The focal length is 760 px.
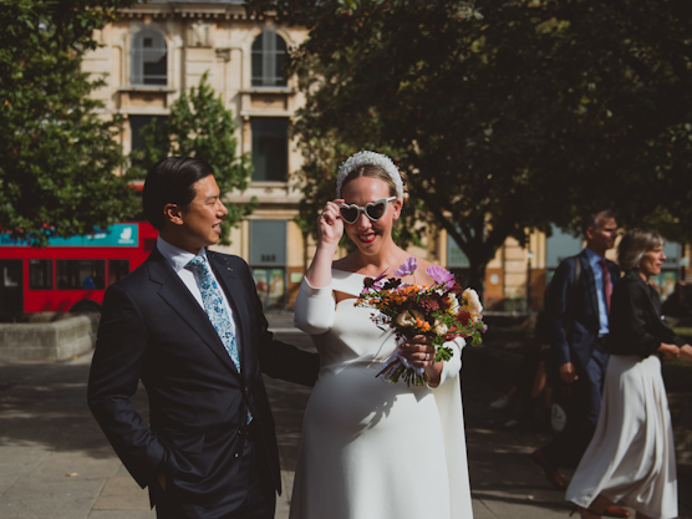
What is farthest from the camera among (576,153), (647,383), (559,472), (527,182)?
(527,182)

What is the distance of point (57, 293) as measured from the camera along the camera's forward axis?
26183 millimetres

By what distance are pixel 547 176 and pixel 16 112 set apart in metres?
12.1

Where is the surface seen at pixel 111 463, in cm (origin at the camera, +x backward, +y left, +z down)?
(-672, 213, 186)

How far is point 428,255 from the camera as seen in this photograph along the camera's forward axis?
37.7 meters

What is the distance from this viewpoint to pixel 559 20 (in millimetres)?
9887

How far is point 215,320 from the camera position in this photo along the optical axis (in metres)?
2.59

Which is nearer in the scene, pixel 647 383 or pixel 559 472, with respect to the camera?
pixel 647 383

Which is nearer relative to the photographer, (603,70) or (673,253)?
(603,70)

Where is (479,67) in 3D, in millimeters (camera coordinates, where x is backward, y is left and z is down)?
(-9891, -1707, -2454)

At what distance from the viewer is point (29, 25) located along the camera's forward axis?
294 inches

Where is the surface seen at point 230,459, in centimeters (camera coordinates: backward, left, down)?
(-249, 38, 67)

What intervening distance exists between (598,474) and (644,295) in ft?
3.88

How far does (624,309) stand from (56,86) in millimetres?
16684

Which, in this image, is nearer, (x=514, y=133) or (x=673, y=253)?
(x=514, y=133)

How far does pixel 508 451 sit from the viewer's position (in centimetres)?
770

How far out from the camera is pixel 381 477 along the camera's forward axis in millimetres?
2559

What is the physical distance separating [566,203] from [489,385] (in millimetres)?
3088

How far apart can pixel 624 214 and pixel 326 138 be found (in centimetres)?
1234

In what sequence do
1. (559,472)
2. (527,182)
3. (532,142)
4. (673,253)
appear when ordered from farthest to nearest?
(673,253) → (527,182) → (532,142) → (559,472)

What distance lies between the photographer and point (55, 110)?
60.4ft

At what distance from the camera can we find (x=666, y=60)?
30.4ft

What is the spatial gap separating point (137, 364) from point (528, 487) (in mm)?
4724
